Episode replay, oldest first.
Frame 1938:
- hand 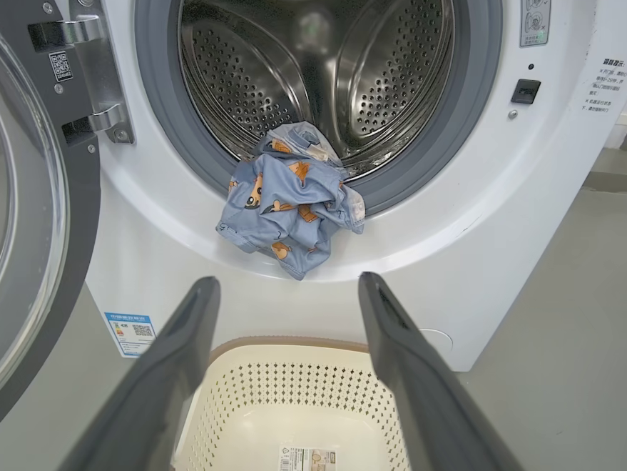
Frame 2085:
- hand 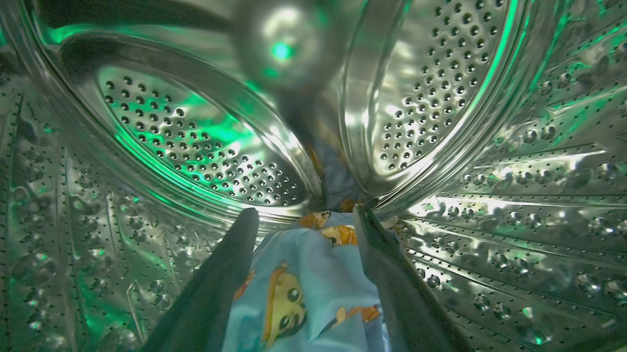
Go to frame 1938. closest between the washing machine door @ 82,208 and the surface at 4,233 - the surface at 4,233
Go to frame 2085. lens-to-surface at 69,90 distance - 8 in
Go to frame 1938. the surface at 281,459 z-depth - 19 in
